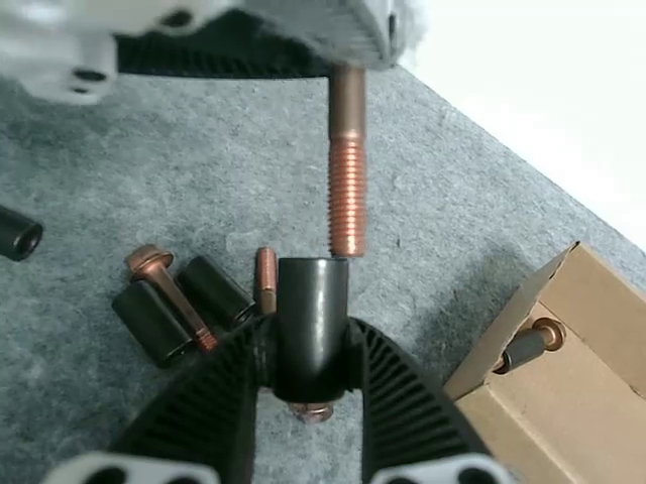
Could you tell me how long the sleeve is in the real world (metres)? Round it. Digits only. Answer: 0.04
what depth is the sleeve at
In metres, please. Round it. Digits only. Answer: 0.11
The sleeve less wide than 0.03 m? Answer: yep
